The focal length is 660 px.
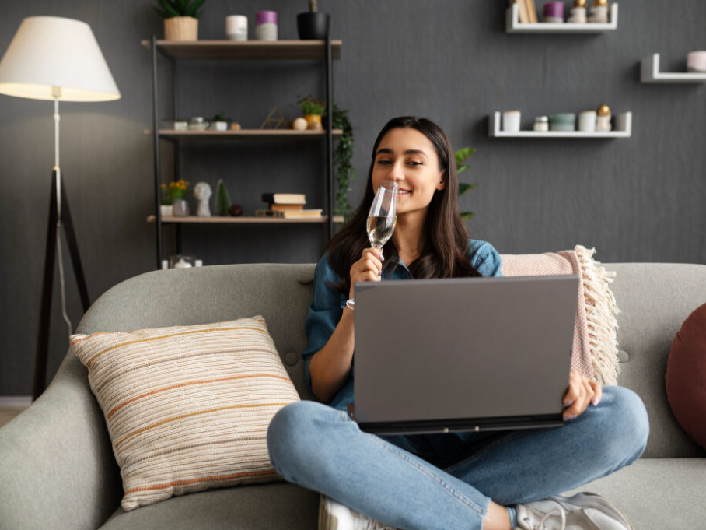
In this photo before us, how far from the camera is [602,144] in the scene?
10.8 feet

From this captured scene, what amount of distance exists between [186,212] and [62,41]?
88 centimetres

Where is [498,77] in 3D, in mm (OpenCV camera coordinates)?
(726, -934, 3274)

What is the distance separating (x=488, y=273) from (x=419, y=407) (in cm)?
64

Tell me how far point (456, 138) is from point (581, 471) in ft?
7.69

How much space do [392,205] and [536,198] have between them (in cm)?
228

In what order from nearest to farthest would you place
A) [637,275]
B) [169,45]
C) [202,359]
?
1. [202,359]
2. [637,275]
3. [169,45]

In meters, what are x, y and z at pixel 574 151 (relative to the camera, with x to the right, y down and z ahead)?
(1.12, -0.57, 3.31)

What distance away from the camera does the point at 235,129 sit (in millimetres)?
3026

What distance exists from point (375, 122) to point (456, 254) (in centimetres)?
182

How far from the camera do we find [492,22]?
3.25 meters

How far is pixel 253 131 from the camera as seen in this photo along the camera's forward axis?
300cm

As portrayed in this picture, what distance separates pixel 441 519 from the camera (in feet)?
3.70

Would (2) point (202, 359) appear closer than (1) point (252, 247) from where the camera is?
Yes

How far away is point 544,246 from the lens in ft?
11.0

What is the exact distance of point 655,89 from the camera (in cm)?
325

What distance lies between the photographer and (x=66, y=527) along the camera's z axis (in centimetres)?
113

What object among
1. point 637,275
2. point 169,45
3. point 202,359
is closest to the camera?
point 202,359

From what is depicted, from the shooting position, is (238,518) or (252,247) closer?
(238,518)

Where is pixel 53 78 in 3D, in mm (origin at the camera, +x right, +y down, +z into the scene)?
(-1201, -747, 2612)

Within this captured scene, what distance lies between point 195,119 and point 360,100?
829 mm

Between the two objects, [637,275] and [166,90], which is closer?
[637,275]

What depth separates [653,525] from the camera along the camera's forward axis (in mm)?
1227
